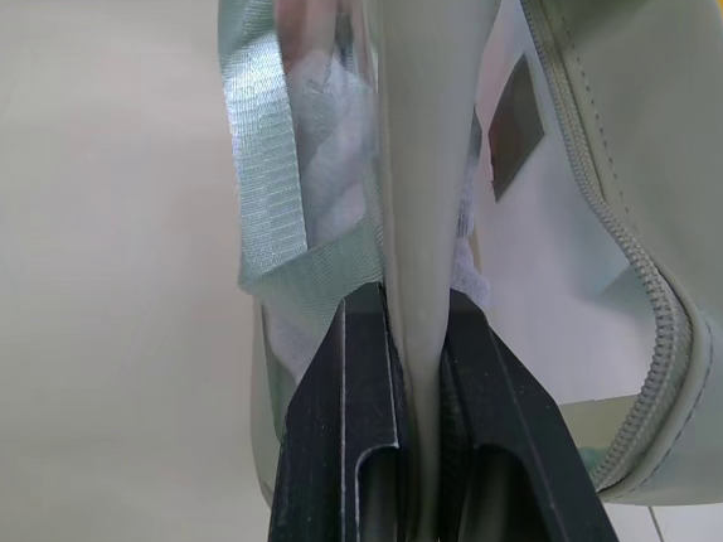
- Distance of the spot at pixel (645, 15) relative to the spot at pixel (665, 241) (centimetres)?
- Just about 4.9cm.
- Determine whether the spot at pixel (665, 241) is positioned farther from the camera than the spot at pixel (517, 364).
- yes
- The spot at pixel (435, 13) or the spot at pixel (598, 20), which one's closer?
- That's the spot at pixel (435, 13).
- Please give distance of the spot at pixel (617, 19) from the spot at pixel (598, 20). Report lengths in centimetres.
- I get 0.4cm.
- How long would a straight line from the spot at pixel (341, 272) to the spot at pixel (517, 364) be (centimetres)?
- About 4.9cm.
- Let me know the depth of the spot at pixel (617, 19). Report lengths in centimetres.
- Close to 10.7cm.
